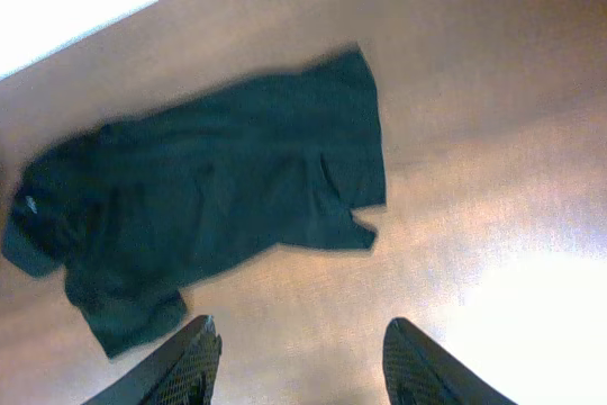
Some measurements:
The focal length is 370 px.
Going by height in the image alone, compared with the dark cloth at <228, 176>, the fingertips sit lower.
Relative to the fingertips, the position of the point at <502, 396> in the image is lower.
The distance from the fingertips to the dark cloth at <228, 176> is 44 cm.
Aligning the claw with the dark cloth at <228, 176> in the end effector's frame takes 10 cm to the left and 11 cm down.
